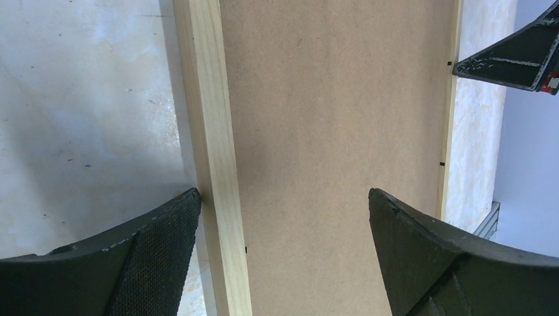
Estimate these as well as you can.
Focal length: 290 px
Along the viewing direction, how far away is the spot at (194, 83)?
About 5.2 inches.
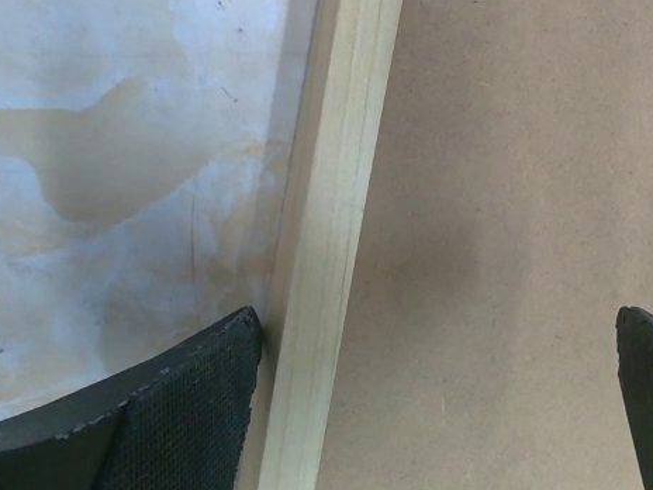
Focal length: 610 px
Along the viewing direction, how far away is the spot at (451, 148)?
About 6.5 inches.
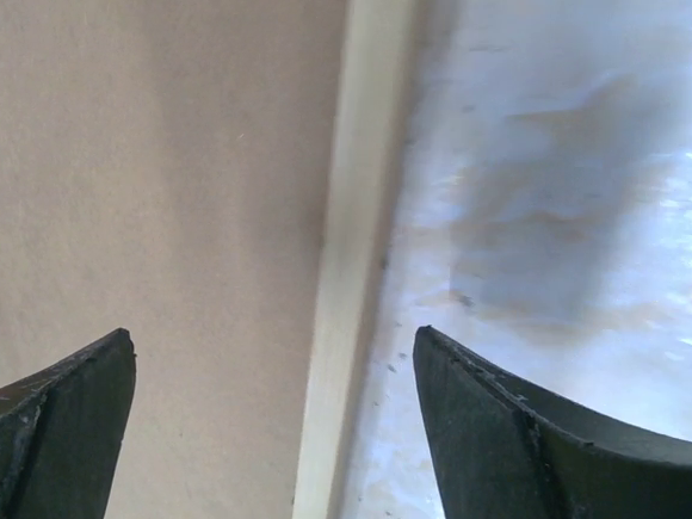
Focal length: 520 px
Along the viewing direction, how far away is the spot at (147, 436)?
About 10.5 inches.
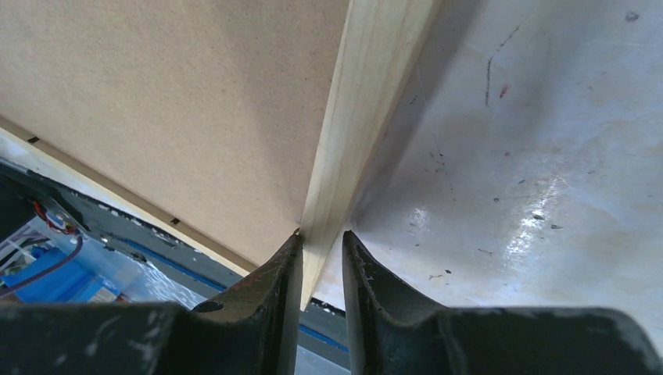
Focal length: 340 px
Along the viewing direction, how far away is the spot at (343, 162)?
About 4.2 inches.
